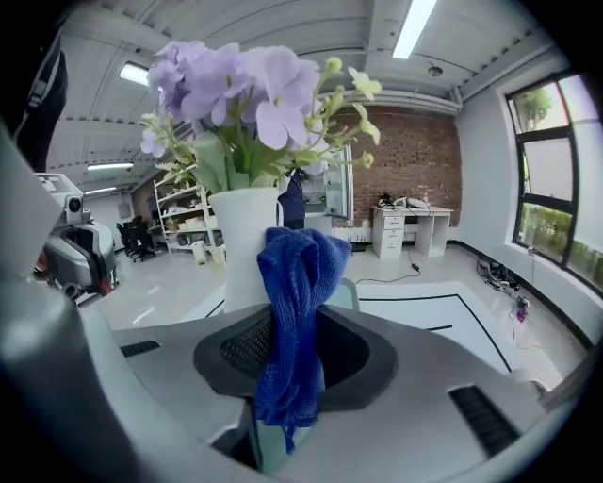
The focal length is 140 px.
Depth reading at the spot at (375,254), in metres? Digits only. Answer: 2.16
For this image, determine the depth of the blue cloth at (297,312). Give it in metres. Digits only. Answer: 0.08
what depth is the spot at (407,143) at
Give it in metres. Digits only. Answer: 1.85
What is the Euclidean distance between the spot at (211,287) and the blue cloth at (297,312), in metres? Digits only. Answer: 2.13
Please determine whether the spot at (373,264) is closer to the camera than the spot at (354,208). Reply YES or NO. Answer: YES
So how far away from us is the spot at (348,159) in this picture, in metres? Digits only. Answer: 1.35
